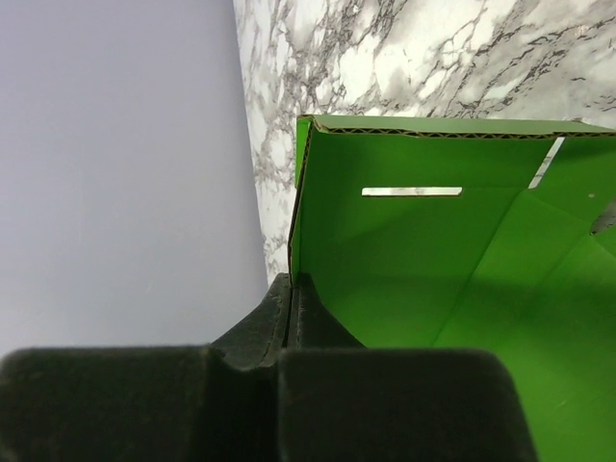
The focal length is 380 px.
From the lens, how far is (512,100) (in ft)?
0.508

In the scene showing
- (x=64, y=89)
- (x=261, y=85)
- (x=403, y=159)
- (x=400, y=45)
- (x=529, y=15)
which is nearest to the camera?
(x=403, y=159)

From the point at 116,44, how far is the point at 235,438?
0.790 meters

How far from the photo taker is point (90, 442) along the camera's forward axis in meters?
0.029

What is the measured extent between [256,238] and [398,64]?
549 millimetres

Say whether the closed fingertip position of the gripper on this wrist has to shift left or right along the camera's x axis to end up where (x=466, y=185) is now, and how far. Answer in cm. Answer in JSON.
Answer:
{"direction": "right", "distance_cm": 5.7}

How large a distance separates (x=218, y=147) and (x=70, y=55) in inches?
11.31

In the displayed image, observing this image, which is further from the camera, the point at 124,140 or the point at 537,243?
the point at 124,140

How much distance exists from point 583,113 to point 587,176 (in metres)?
0.028

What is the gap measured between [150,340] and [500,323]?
661 mm

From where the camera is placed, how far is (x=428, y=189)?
0.128 m

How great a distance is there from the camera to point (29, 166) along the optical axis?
62.2 cm

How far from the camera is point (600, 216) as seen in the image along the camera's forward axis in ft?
0.410

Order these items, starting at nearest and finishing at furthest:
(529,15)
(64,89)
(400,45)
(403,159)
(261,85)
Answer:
(403,159)
(529,15)
(400,45)
(261,85)
(64,89)

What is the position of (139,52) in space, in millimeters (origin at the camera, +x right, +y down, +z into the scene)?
(-311, -327, 678)

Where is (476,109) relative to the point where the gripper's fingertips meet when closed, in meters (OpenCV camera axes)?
(0.083, -0.077, 0.024)

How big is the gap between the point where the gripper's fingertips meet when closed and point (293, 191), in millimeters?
334

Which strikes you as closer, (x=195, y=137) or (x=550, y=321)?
(x=550, y=321)

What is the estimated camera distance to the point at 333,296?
0.154m

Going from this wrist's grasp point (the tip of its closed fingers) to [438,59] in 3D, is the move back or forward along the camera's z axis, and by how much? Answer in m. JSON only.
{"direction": "forward", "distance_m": 0.045}

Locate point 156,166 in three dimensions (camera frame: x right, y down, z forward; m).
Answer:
(-0.281, -0.122, 0.686)

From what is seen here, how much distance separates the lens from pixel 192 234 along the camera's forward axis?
0.704 meters

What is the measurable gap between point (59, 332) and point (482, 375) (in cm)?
76.2

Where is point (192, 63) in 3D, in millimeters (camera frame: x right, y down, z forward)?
(-223, -320, 707)

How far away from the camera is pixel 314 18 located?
0.342 metres

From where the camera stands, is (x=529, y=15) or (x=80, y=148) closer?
(x=529, y=15)

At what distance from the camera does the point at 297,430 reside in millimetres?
30
